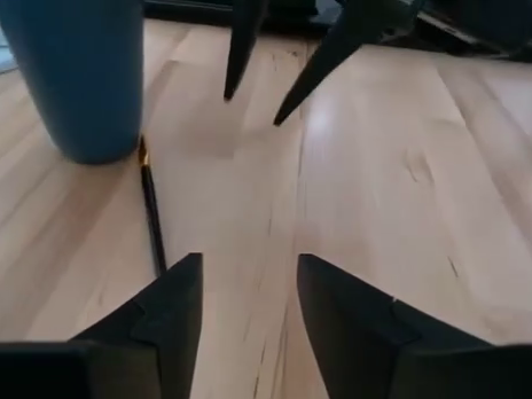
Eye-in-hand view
1. Measured horizontally, which side edge of the photo is a shorter distance from the dark blue plastic cup @ (73, 37): left or right?
left
2. Gripper's leading side when heading for the thin dark-handled brush @ (148, 181), camera view: left or right?
left
